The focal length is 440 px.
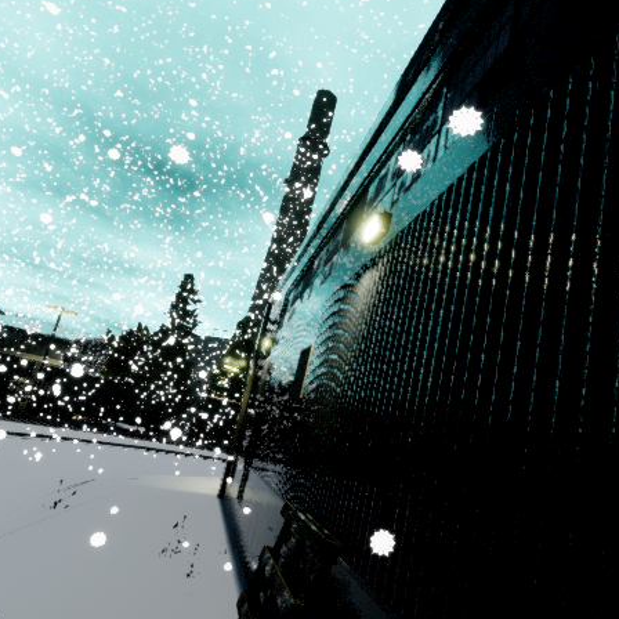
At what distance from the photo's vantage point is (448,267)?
140 inches

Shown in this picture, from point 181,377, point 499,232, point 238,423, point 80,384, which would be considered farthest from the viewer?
point 181,377

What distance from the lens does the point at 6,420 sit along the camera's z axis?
106 feet

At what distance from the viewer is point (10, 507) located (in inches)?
439

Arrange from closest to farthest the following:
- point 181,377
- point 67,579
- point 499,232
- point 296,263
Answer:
point 499,232 → point 67,579 → point 296,263 → point 181,377

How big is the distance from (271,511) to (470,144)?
21.1 feet

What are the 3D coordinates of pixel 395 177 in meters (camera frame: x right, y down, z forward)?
(1.27, -1.86, 6.42)

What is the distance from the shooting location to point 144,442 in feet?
114

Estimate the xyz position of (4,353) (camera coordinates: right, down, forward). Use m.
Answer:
(-29.45, 4.51, 46.84)

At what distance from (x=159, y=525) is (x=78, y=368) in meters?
5.30

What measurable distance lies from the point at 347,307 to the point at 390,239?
4.59 feet

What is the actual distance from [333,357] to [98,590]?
4.89 meters

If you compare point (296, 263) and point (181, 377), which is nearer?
point (296, 263)

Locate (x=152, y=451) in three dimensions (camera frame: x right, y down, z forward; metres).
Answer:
(-10.76, 9.95, 31.43)

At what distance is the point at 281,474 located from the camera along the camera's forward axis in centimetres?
755

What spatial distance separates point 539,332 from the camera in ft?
7.33

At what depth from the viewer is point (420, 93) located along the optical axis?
5.87m

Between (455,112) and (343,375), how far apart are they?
144 inches

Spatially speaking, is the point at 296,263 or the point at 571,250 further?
the point at 296,263

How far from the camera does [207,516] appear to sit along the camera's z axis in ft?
42.1

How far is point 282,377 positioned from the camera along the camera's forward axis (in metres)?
10.4

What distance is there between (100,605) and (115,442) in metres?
26.2
